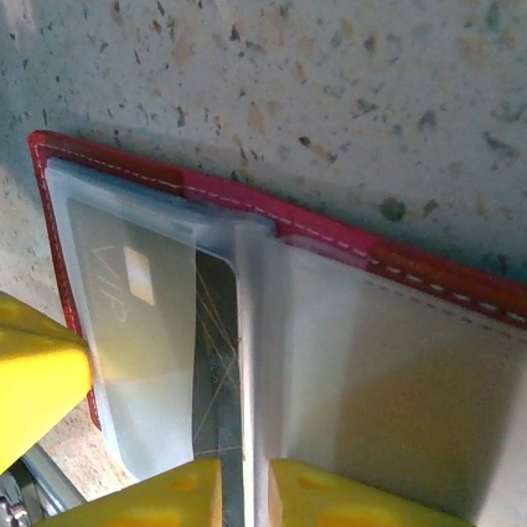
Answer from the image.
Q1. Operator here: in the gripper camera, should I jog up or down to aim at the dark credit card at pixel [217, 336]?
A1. It has to go up to point at the dark credit card at pixel [217, 336].

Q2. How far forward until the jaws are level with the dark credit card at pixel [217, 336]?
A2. Around 6 mm forward.

